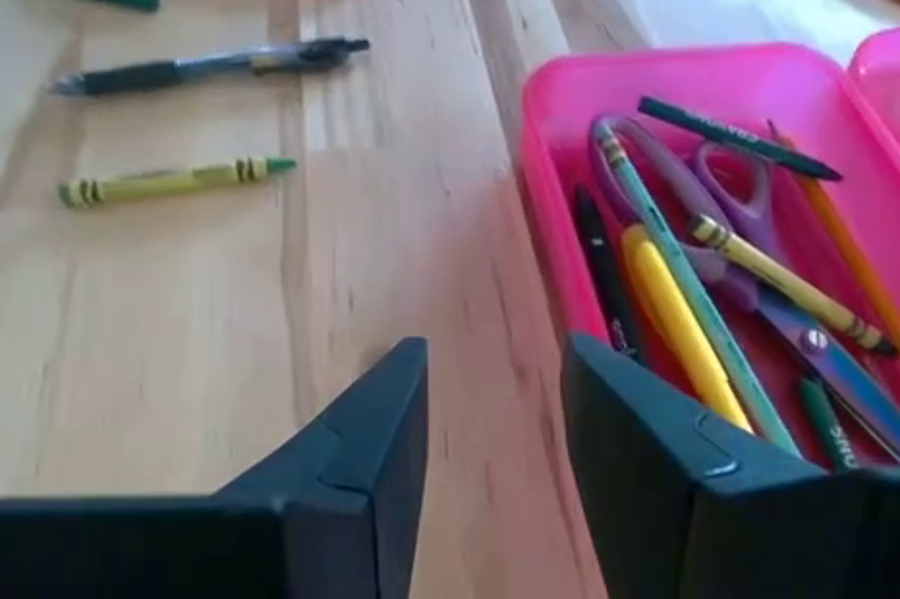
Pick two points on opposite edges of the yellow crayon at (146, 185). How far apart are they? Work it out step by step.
Real span ~ 9.1 cm
Edges: (61, 196), (295, 166)
Span in pixels = sqrt((295 - 61)**2 + (196 - 166)**2) = 236 px
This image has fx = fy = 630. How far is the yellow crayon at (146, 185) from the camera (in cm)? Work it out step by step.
Distance from the camera = focal length * real span / span in pixels = 630 * 9.1 / 236 = 24.3 cm
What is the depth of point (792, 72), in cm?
26.6
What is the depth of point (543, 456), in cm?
20.7
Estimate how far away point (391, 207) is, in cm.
25.5
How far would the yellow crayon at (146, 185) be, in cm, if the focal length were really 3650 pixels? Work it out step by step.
Distance from the camera = focal length * real span / span in pixels = 3650 * 9.1 / 236 = 140.7 cm
